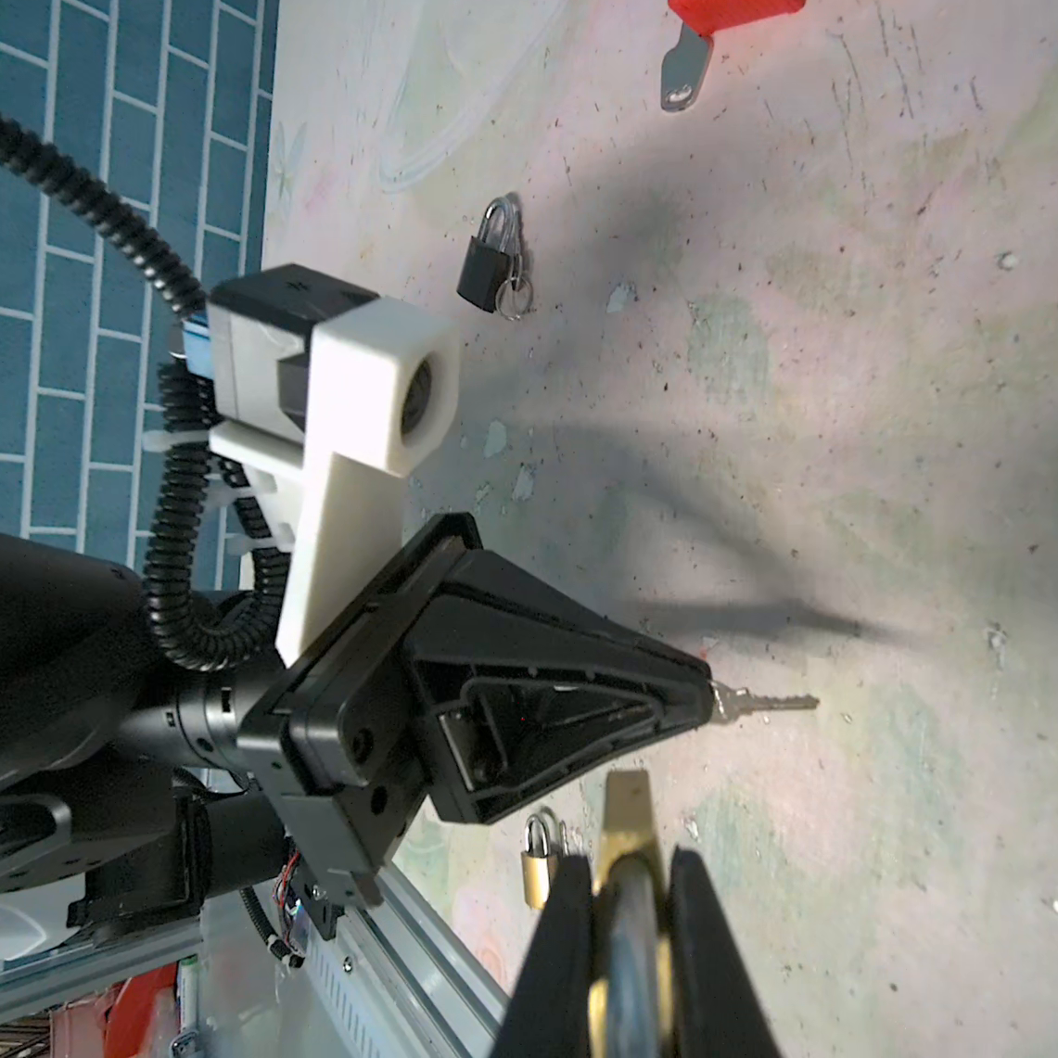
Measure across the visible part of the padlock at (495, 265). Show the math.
Actual span ~ 5.5 cm
Opposite edges: (483, 309), (514, 200)
Apparent span = sqrt((514 - 483)**2 + (309 - 200)**2) = 113 px
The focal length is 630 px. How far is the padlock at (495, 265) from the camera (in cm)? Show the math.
Depth = focal length * actual span / apparent span = 630 * 5.5 / 113 = 30.7 cm
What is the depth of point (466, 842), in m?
0.328
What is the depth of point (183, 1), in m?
0.648
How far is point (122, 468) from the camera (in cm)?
64.9
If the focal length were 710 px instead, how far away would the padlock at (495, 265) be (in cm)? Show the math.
Depth = focal length * actual span / apparent span = 710 * 5.5 / 113 = 34.6 cm
